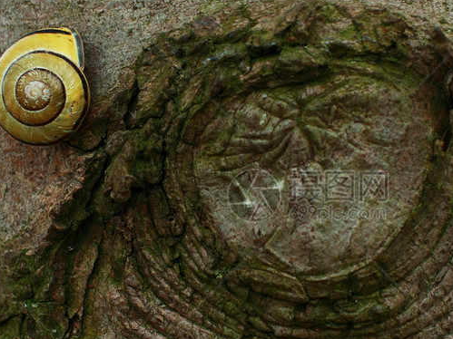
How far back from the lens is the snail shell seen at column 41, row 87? 133 mm
